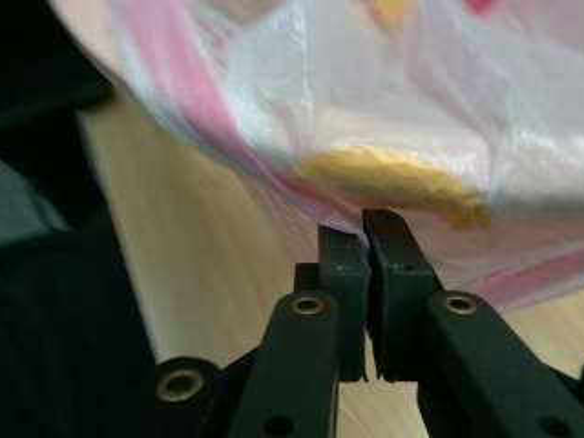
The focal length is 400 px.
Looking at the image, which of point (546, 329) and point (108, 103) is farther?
point (108, 103)

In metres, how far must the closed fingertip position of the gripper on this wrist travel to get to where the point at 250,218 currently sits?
0.258

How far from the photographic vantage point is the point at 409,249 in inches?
3.49

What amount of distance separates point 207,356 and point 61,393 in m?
0.108

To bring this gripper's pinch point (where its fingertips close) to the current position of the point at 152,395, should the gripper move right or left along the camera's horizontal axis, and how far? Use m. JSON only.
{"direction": "left", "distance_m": 0.037}

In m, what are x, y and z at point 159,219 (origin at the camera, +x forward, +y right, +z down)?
(0.377, -0.121, 0.001)

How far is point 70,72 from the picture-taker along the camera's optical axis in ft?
1.459

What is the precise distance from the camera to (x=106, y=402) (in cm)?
30.8

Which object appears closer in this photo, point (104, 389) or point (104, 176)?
point (104, 389)

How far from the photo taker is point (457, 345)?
62 millimetres

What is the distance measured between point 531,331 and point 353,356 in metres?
0.267

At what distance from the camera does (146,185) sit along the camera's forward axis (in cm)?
40.0

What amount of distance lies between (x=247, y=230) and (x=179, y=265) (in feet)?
0.211

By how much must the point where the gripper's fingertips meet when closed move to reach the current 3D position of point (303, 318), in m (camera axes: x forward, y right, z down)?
(-0.040, -0.015, 0.011)

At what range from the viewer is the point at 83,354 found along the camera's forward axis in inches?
12.92

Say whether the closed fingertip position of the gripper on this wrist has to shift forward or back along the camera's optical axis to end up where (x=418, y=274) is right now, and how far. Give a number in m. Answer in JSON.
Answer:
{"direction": "back", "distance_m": 0.032}

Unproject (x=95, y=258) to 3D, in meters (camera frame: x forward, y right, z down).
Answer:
(0.389, -0.184, 0.037)

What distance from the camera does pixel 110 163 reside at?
1.381 feet

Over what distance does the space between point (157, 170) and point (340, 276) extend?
359 mm

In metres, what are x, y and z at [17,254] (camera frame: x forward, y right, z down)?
(0.402, -0.264, 0.034)

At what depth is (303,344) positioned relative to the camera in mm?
64

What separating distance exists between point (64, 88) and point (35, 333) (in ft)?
0.828

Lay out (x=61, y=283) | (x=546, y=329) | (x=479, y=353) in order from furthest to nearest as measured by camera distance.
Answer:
(x=61, y=283) > (x=546, y=329) > (x=479, y=353)

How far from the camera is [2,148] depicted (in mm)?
443

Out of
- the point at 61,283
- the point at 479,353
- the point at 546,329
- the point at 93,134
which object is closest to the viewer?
the point at 479,353
